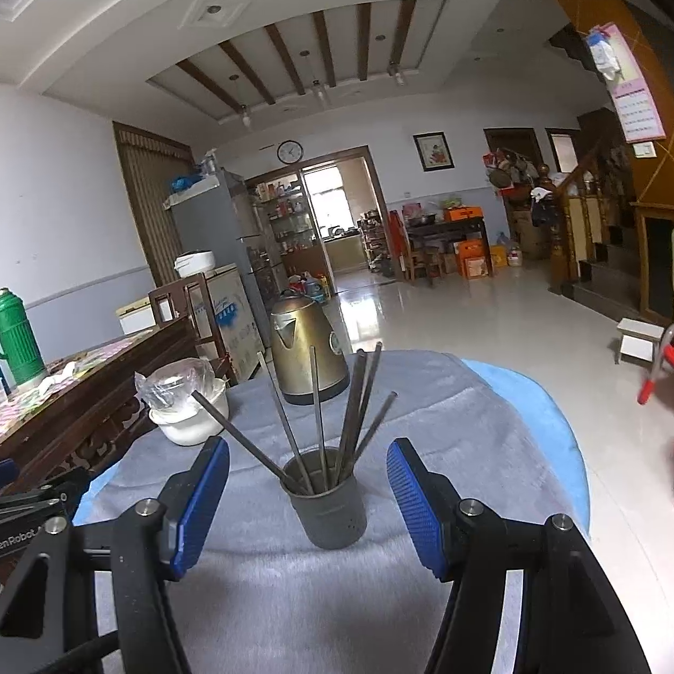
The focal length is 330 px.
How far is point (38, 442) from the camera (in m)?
0.478
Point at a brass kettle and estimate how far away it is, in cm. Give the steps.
Pixel: (299, 323)
Endpoints: (272, 358), (337, 337)
Span in pixels = √((337 − 272)² + (358 − 337)²) = 68 px
Actual span ≈ 14.0 cm
Distance from the camera = focal length × actual span / span in pixels = 330 × 14.0 / 68 = 67.9 cm
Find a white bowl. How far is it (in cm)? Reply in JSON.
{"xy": [189, 432], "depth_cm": 62.6}
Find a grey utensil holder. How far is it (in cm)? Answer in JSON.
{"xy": [332, 517], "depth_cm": 31.1}
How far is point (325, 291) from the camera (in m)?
4.504
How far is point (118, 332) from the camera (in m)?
2.018
